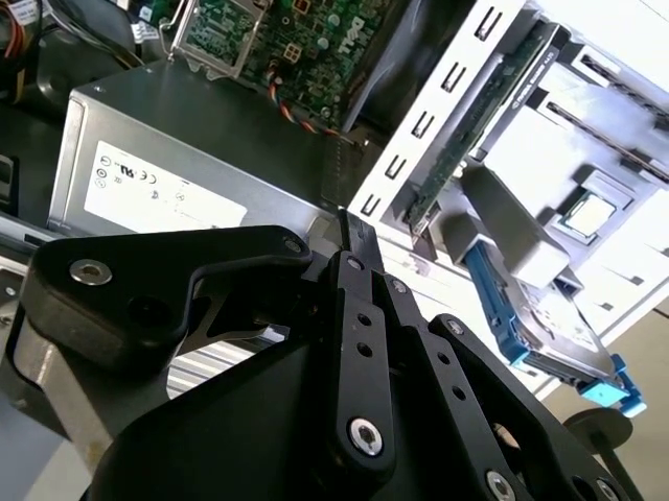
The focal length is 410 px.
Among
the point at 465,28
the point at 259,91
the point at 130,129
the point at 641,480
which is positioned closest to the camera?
the point at 465,28

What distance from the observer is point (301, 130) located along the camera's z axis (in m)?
0.304

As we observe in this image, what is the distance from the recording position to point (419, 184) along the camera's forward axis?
35.6cm

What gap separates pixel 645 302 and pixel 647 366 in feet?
5.154

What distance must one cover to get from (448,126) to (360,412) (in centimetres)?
31.9

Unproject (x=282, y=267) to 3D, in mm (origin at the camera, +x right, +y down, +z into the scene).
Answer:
(-13, 5, 110)

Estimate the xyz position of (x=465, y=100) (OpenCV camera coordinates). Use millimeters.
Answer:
(107, -121, 333)

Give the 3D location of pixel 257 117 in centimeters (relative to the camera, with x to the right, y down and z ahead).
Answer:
(-5.1, -9.0, 28.0)

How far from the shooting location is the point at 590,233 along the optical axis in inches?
14.97

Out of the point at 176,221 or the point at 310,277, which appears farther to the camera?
the point at 176,221

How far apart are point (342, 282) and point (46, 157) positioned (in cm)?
30.2

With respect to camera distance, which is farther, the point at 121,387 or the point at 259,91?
the point at 259,91

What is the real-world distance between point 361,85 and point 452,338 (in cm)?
13.5

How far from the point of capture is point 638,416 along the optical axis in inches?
71.35

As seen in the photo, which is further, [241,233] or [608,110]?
[608,110]

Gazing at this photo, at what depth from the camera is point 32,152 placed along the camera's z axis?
0.303 m

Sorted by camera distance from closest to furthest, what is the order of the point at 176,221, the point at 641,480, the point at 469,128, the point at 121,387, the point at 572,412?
the point at 121,387, the point at 176,221, the point at 469,128, the point at 572,412, the point at 641,480

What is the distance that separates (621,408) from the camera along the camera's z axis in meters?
0.296

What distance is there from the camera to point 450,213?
38.4 cm

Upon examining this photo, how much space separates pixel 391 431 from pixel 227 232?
2.51 inches

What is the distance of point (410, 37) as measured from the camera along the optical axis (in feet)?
0.574

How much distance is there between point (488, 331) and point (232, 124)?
0.365 meters

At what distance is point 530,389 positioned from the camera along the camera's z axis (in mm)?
518
